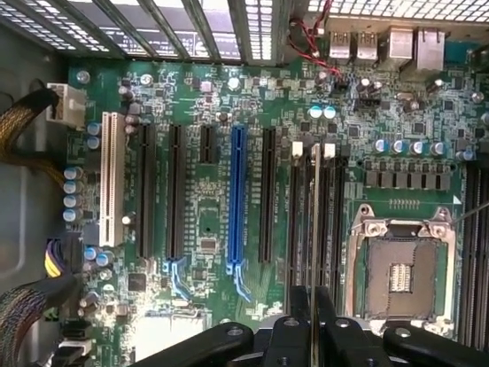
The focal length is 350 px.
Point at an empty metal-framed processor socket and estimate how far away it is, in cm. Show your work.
Location: (399, 274)
Endpoints: (346, 261), (454, 266)
Apparent size = sqrt((454 - 346)^2 + (266 - 261)^2) = 108 px
Actual size: about 7.8 cm
Depth = focal length * actual size / apparent size = 350 * 7.8 / 108 = 25.3 cm
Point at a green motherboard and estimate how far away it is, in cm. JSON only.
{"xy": [203, 221], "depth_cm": 23.9}
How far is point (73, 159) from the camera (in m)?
0.233
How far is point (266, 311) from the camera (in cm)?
24.2
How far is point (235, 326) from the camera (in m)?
0.103
